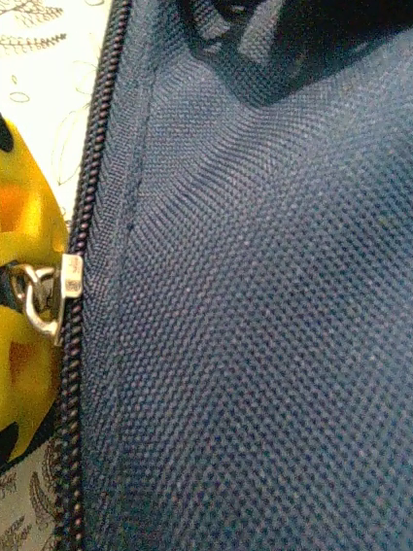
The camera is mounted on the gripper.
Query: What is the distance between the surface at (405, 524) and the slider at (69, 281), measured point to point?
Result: approximately 6cm
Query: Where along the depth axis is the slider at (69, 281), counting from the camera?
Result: approximately 7cm
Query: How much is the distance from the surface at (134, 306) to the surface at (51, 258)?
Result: approximately 2cm
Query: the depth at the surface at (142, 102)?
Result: approximately 8cm
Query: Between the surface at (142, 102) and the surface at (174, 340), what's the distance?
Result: approximately 5cm
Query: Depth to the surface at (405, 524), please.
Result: approximately 5cm
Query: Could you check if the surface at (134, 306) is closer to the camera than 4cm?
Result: no
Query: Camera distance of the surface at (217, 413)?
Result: approximately 6cm
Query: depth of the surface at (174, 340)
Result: approximately 7cm
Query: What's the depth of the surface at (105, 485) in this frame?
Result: approximately 6cm
